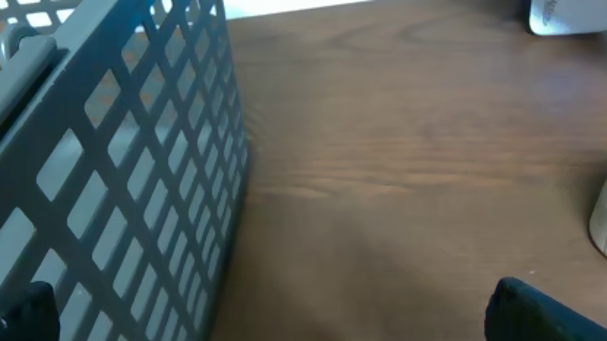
- Is the basket at (94, 166) nearer to the camera than the spot at pixel (285, 199), or the other way round? Return JSON.
- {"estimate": "basket at (94, 166)"}
- From the camera's viewpoint, is the spot at pixel (496, 231) closer in than the spot at pixel (477, 34)? Return JSON.
- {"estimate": true}
- At what distance from the camera does the spot at pixel (566, 65) appear (centimetres)? Return JSON.
- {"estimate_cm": 49.7}
